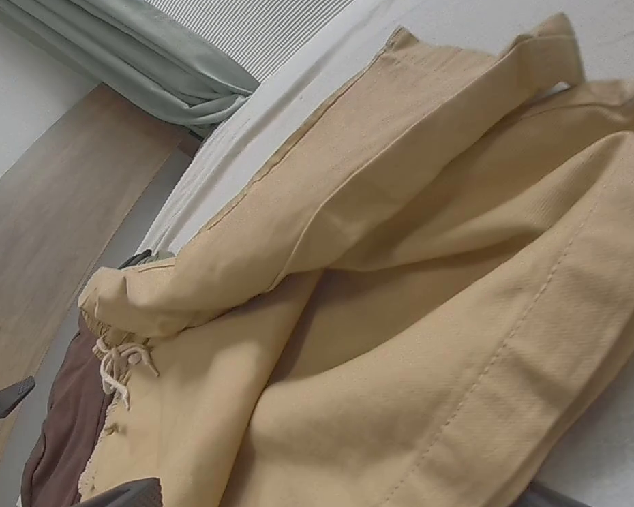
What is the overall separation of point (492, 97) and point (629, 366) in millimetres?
78

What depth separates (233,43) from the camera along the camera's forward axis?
1.17m

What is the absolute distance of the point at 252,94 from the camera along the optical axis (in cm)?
124.3

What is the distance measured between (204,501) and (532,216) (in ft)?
0.48

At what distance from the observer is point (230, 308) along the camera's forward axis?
0.16 meters

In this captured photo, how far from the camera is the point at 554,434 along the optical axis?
57 millimetres

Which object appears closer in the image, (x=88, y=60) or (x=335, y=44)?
(x=335, y=44)

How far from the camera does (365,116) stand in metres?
0.24

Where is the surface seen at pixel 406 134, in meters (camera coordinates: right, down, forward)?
(0.024, -0.033, 0.095)

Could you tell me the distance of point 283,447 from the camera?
11.1 centimetres

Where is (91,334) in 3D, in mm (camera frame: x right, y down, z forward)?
(-314, 104, 431)

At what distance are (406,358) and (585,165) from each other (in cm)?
6.8

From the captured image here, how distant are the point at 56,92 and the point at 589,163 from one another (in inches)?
59.78

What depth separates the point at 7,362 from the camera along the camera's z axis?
2.206 feet

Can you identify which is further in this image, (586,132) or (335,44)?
(335,44)

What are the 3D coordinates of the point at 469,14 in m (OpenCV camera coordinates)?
(0.106, -0.174, 0.219)

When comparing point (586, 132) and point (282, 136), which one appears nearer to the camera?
point (586, 132)

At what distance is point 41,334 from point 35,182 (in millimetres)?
460

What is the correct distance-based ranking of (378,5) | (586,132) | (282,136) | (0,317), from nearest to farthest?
(586,132), (282,136), (378,5), (0,317)

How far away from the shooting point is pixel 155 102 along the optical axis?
1.16m

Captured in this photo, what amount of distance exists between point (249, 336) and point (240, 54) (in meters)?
1.32

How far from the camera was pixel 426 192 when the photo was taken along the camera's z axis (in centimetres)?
10.8

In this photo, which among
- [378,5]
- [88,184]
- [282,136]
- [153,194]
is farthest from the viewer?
[153,194]
